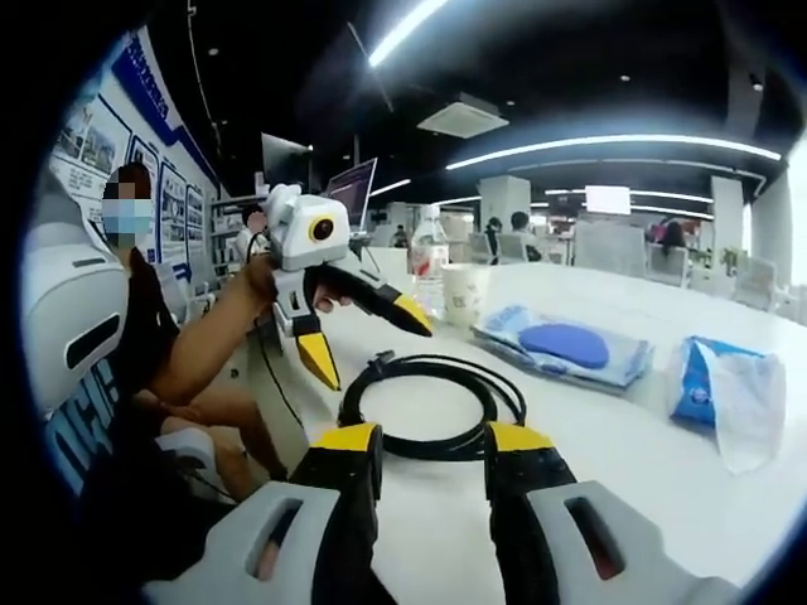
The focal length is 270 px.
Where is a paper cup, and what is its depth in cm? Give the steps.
Location: (467, 282)
Edges: (444, 295), (486, 295)
Apparent span = 486 − 444 = 42 px
Actual span ≈ 5.9 cm
Depth = focal length × actual span ÷ apparent span = 270 × 5.9 ÷ 42 = 37.9 cm
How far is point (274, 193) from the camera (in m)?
0.213
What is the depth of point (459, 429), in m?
0.178
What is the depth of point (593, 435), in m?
0.150
